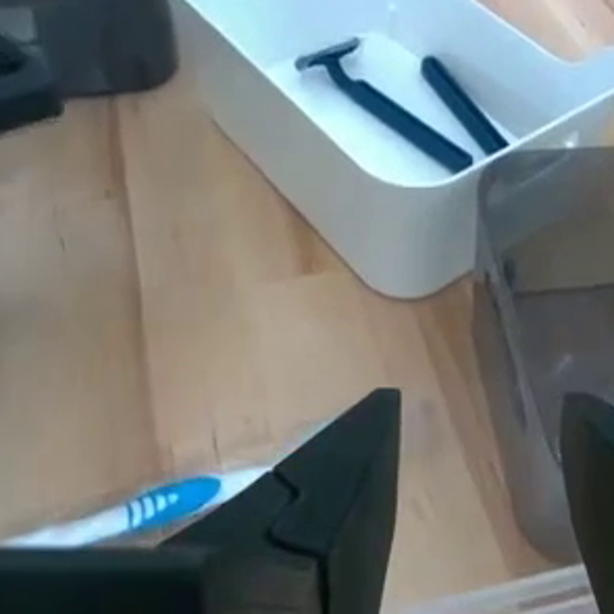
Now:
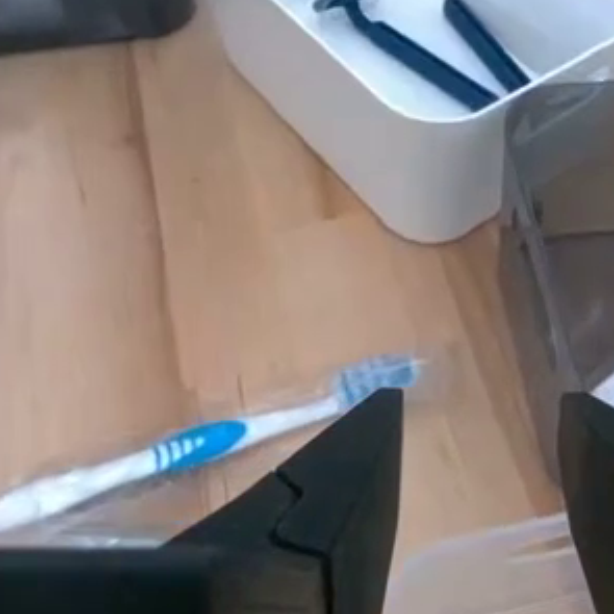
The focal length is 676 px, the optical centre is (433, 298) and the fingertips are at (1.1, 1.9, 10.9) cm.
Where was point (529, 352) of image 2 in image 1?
[501, 409]
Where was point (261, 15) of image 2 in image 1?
[239, 75]
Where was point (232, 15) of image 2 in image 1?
[211, 73]
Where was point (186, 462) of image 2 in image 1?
[158, 519]
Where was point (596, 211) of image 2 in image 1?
[568, 268]
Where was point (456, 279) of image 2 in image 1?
[431, 335]
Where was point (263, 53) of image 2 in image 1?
[241, 111]
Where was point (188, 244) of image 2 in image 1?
[166, 297]
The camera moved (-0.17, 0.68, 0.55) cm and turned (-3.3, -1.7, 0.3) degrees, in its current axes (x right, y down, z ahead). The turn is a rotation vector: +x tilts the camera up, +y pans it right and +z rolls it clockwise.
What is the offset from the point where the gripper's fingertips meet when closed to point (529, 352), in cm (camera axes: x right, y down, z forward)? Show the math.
In image 1: (501, 409)
Lens distortion: small
Without the rotation = (501, 409) rotated by (3.3, 1.7, -0.3) degrees = (521, 369)
Shift in y = 369 - 352 = 17 px
Pixels from centre = 369 - 298 = 71 px
Depth = (focal length * move down - pixels from centre * move ahead) / shift = (676 * 0.68 - 71 * 0.55) / 17 = (459.68 - 39.05) / 17 = 420.63 / 17 = 24.7 cm
Right of the camera = (x - centre x) * depth / focal length = (529 - 433) * 24.7 / 676 = 3.5 cm
Down from the camera = (y - centre y) * depth / focal length = (352 - 298) * 24.7 / 676 = 2.0 cm
From the fingertips = (right, down, depth) - fingertips = (3.5, 2.0, 24.7) - (1.1, 1.9, 10.9) = (2.4, 0.1, 13.8) cm
If I closed now, would that point be between the fingertips? no
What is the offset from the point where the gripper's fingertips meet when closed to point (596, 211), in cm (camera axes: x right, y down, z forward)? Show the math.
In image 1: (568, 268)
Lens distortion: small
Without the rotation = (568, 268) rotated by (3.3, 1.7, -0.3) degrees = (589, 228)
Shift in y = 228 - 211 = 17 px
Pixels from centre = 228 - 298 = -70 px
Depth = (focal length * move down - pixels from centre * move ahead) / shift = (676 * 0.68 - (-70) * 0.55) / 17 = (459.68 - (-38.5)) / 17 = 498.18 / 17 = 29.3 cm
Right of the camera = (x - centre x) * depth / focal length = (596 - 433) * 29.3 / 676 = 7.1 cm
Down from the camera = (y - centre y) * depth / focal length = (211 - 298) * 29.3 / 676 = -3.8 cm
From the fingertips = (right, down, depth) - fingertips = (7.1, -3.8, 29.3) - (1.1, 1.9, 10.9) = (6.0, -5.7, 18.4) cm
If I closed now, would that point be between the fingertips? no
